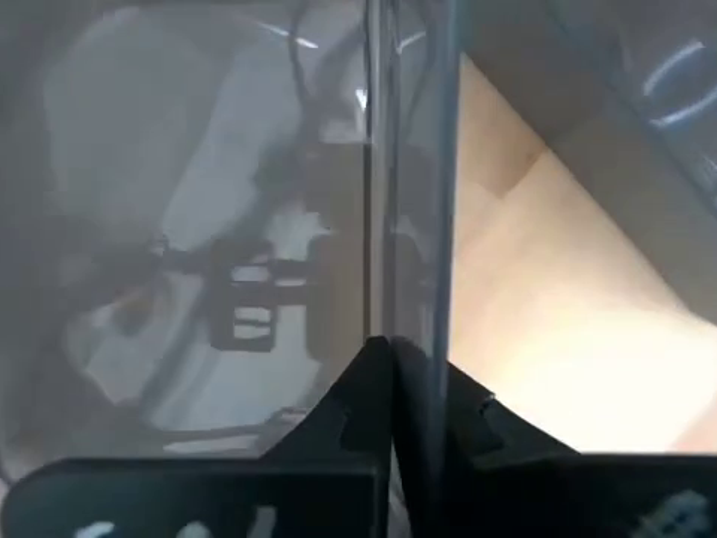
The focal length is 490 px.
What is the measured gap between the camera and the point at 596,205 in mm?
161

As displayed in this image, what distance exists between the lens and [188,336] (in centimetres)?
15.4

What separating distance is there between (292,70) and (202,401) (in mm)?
108

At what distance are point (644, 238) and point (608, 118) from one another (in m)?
0.042

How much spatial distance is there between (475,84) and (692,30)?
0.072 meters

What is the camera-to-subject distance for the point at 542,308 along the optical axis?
0.166 metres

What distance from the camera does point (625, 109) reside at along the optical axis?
154 mm

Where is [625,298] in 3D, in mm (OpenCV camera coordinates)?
(92, 10, 169)

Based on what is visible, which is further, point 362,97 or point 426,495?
point 362,97

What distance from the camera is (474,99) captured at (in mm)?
150

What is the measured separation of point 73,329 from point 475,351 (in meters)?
0.130

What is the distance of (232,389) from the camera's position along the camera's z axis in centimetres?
15.9

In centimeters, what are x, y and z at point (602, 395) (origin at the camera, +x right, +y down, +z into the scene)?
(8.8, 4.6, 17.5)

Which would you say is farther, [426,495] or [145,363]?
[145,363]

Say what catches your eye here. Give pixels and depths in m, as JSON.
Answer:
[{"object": "smoky grey basket", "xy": [175, 224], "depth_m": 0.147}]

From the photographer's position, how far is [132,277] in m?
0.148

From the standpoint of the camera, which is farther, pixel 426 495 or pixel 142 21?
pixel 142 21

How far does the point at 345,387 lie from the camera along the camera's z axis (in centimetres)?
7.9
